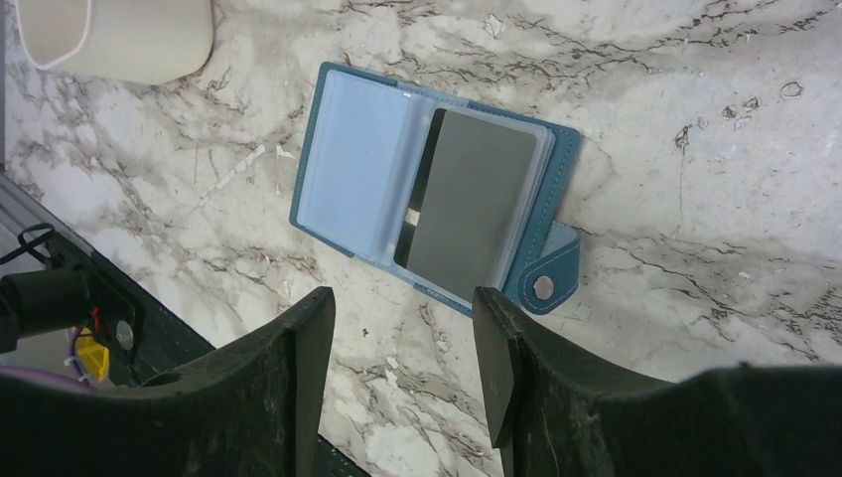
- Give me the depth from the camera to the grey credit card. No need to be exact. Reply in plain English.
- In this image, the depth of the grey credit card is roughly 8 inches.
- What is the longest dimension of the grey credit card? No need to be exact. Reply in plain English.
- Along its longest axis, the grey credit card measures 3 inches.
